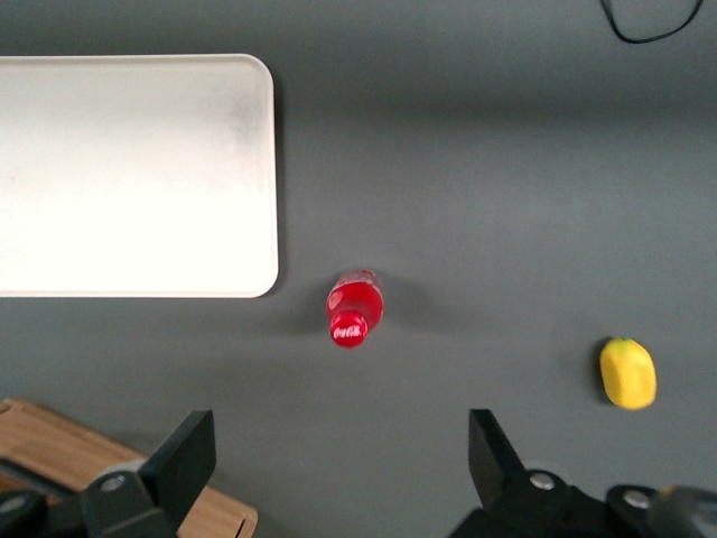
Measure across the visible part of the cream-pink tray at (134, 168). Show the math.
Physical span ≈ 27.1 cm
Edges: (139, 56), (139, 297)
Span in pixels = 297 - 56 = 241 px
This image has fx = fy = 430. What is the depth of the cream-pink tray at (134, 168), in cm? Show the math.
Depth = focal length · physical span / span in pixels = 430 · 27.1 / 241 = 48.4 cm
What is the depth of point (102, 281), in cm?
50.6
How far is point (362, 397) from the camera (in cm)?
51.9
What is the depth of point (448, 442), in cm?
52.5
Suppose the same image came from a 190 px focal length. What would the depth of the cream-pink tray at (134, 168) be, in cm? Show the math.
Depth = focal length · physical span / span in pixels = 190 · 27.1 / 241 = 21.4 cm
